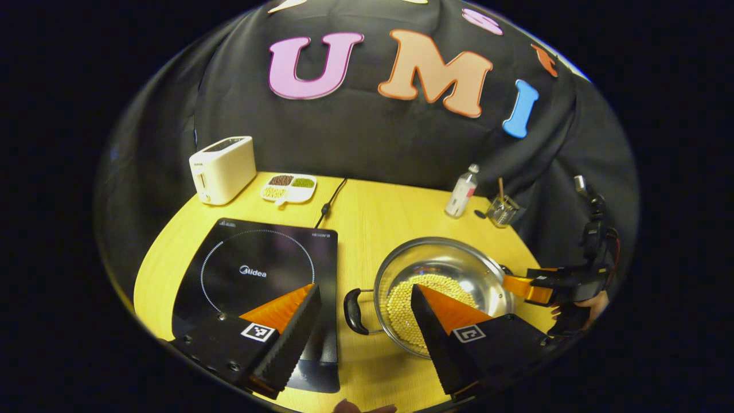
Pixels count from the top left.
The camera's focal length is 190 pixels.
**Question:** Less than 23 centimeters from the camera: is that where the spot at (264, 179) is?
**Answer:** No

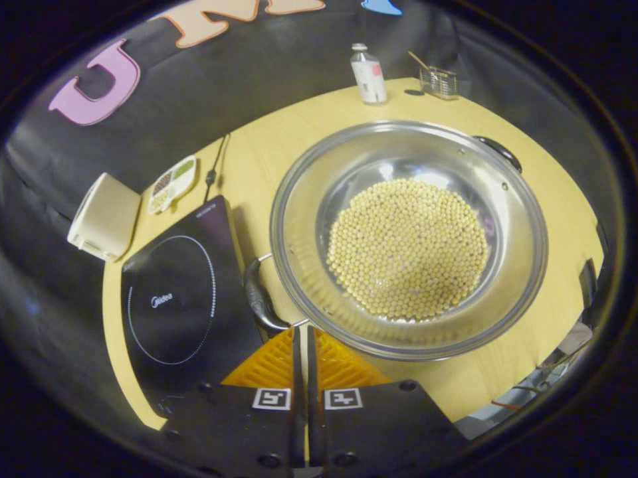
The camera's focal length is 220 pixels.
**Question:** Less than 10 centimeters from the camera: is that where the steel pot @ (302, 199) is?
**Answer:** No

